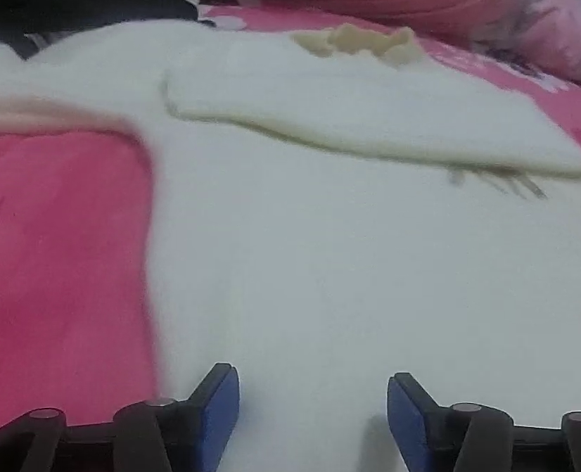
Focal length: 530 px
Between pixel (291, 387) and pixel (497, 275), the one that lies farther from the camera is pixel (497, 275).
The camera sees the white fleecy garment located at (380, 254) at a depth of 0.248 meters.
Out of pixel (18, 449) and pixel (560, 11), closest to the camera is pixel (18, 449).
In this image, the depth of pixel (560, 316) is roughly 0.236 meters.
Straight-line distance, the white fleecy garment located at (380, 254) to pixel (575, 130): 0.519 meters.
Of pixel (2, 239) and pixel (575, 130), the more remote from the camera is pixel (575, 130).
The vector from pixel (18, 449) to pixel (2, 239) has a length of 0.145 meters.
